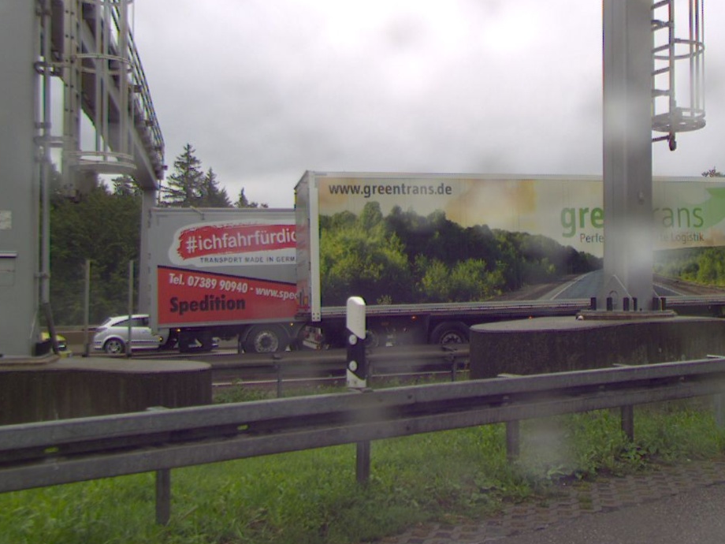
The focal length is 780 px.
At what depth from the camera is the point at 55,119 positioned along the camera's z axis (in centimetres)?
913

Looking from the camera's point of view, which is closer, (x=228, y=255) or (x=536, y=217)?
(x=536, y=217)

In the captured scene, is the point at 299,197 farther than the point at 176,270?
No

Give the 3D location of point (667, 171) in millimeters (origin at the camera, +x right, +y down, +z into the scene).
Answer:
(7025, -2213, 17307)

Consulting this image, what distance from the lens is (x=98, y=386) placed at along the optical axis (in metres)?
8.84

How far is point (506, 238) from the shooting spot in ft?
54.3

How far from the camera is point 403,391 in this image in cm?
1144

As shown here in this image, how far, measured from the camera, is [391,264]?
16014mm

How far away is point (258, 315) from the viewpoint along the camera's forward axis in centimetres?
1998

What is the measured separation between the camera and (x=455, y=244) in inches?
639

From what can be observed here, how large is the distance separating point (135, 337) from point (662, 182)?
1823cm

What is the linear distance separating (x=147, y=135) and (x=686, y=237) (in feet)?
56.7

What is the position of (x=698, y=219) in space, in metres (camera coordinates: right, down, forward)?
(7.79, -1.16, 17.44)

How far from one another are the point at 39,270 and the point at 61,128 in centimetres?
160

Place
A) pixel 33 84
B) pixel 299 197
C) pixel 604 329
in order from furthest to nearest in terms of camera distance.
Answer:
pixel 299 197 → pixel 33 84 → pixel 604 329

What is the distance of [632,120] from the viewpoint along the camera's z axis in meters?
9.17

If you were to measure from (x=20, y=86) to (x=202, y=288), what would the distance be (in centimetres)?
1079

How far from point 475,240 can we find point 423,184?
62.3 inches

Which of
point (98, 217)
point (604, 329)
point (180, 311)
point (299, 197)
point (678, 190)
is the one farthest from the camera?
point (98, 217)

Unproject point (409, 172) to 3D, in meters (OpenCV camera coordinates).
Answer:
(0.99, -2.01, 16.13)

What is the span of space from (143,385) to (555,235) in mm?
10462

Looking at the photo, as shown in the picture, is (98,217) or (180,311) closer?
(180,311)

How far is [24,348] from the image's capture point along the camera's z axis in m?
9.17
